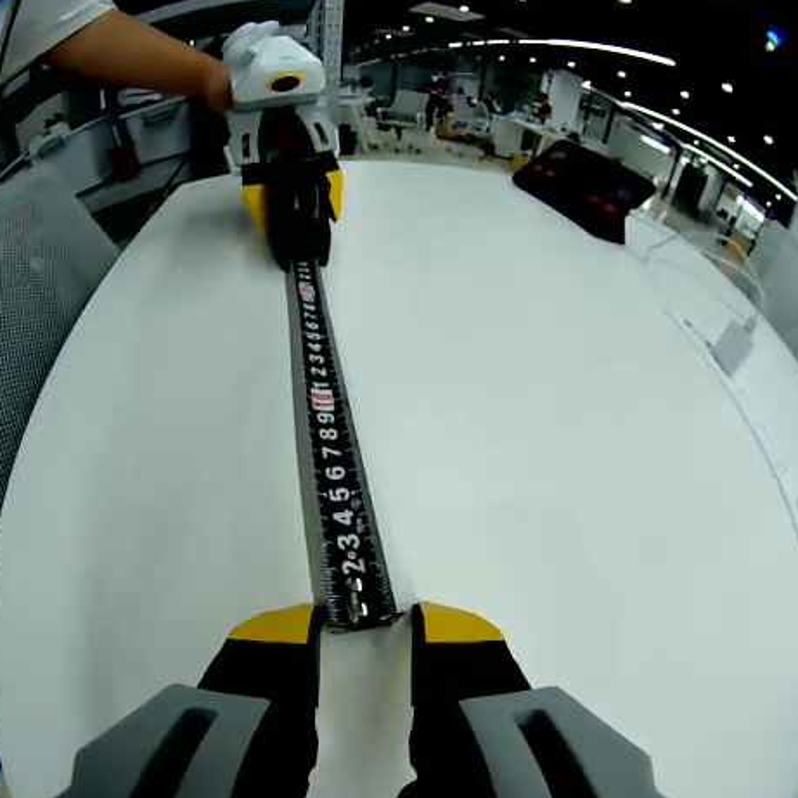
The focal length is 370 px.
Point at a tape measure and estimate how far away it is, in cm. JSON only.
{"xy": [340, 523], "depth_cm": 13.5}
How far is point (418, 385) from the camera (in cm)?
19.6
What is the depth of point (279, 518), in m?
0.145
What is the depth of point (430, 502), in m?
0.152
